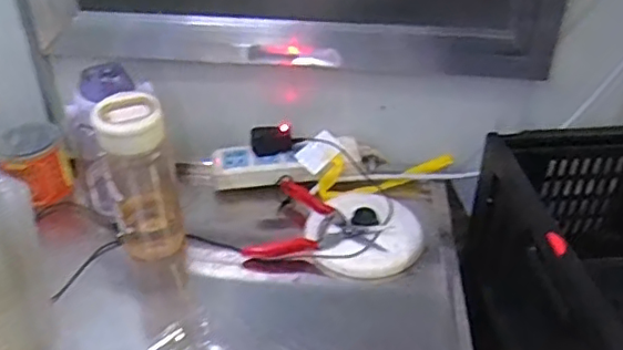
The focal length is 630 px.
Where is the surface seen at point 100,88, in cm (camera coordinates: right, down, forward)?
(-25.3, -10.4, 76.0)

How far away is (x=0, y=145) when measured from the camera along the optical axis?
33.08 inches

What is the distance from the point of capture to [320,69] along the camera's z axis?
0.843 meters

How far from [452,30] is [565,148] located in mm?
208

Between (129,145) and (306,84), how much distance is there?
289mm

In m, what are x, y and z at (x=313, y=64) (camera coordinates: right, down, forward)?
(0.002, -0.145, 0.830)

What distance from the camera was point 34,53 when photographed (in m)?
0.856

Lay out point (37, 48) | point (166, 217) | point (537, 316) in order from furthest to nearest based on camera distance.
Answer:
point (37, 48)
point (166, 217)
point (537, 316)

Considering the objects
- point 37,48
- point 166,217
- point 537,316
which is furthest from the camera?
point 37,48

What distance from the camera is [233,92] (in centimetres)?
90.5

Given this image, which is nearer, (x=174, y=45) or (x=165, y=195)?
(x=165, y=195)

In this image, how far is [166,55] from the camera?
34.08 inches

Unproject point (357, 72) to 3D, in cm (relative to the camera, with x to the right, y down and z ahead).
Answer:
(6.2, -13.8, 85.2)

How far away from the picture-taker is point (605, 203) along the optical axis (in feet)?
2.859

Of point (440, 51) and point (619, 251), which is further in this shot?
point (619, 251)

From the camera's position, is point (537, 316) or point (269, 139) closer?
point (537, 316)

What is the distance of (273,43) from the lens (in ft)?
2.674

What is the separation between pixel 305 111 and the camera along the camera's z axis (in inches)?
35.49

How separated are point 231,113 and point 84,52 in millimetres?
216

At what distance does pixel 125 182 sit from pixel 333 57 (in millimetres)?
305

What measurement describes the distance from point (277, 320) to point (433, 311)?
0.236 metres

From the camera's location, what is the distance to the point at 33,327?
63.2cm

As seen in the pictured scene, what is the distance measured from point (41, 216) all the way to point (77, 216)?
0.148 feet
